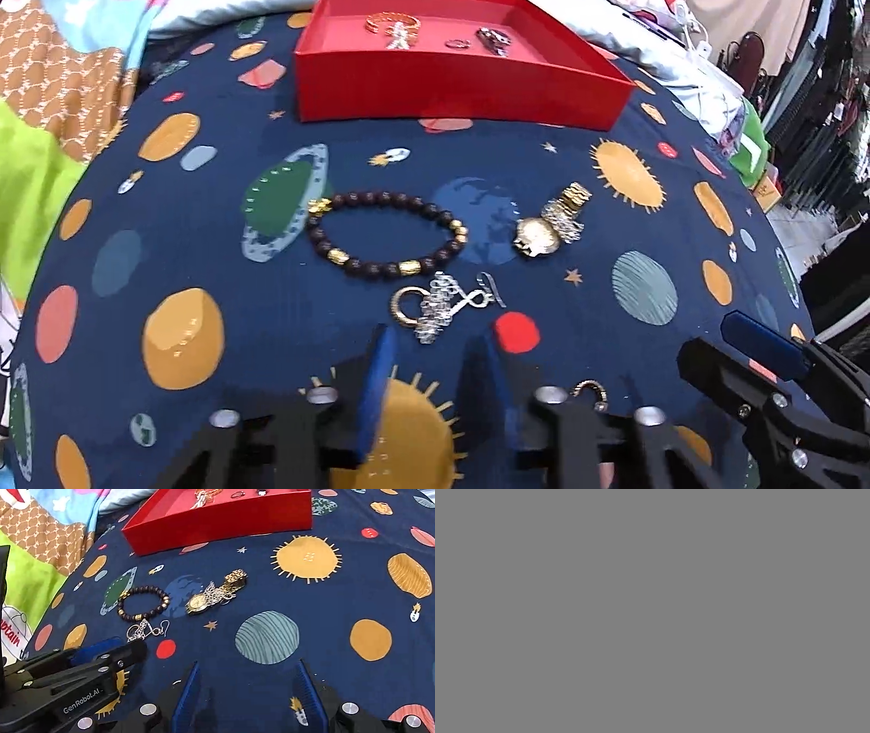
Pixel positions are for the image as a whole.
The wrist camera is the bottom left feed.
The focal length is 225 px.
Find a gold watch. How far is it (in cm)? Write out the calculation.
Location: (197, 602)
Endpoints: (185, 608), (245, 578)
Apparent size = sqrt((245 - 185)^2 + (608 - 578)^2) = 67 px
Physical size: about 6.2 cm
Depth = focal length * physical size / apparent size = 225 * 6.2 / 67 = 20.8 cm
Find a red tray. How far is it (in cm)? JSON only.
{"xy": [219, 527], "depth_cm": 24.6}
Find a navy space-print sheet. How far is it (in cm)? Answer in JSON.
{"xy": [355, 592], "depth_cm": 17.9}
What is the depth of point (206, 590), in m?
0.212
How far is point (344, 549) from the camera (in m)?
0.212
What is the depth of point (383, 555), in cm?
19.7
